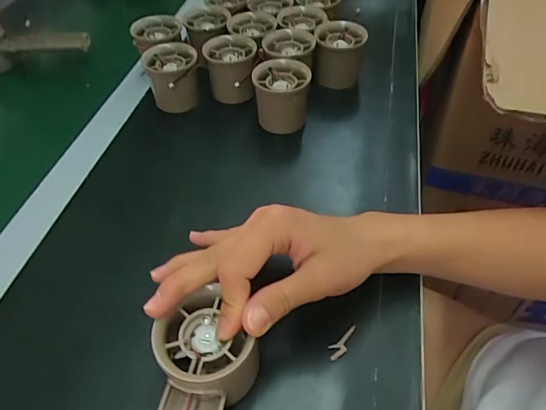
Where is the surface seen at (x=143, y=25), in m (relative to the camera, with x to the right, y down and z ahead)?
(-0.148, -0.205, 0.474)

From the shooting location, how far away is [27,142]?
59.8 centimetres

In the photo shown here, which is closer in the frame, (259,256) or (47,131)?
(259,256)

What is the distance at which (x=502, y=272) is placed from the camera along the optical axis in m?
0.287

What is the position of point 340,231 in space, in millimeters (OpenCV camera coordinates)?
(41, 16, 256)

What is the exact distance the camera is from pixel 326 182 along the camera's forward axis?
399 mm

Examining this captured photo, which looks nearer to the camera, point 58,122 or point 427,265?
point 427,265

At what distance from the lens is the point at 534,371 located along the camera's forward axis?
0.374 meters

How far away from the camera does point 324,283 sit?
23.9 centimetres

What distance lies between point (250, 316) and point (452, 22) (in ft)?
2.541

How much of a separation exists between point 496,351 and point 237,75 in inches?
15.21

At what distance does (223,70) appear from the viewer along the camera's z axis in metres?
0.425

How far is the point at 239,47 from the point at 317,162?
15.9cm

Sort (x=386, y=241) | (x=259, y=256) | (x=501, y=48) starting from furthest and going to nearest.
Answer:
(x=501, y=48)
(x=386, y=241)
(x=259, y=256)

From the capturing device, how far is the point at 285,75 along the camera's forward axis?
41.5 centimetres

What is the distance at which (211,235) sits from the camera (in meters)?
0.309

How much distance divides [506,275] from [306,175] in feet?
0.632

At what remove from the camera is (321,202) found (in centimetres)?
40.5

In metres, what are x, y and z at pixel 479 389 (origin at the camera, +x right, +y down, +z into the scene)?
(0.195, 0.174, 0.391)

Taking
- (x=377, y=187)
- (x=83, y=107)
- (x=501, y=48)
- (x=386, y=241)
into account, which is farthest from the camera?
(x=83, y=107)

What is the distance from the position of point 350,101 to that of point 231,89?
12.8 centimetres

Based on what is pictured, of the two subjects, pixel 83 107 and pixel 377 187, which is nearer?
pixel 377 187

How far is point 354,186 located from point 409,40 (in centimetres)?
30.0
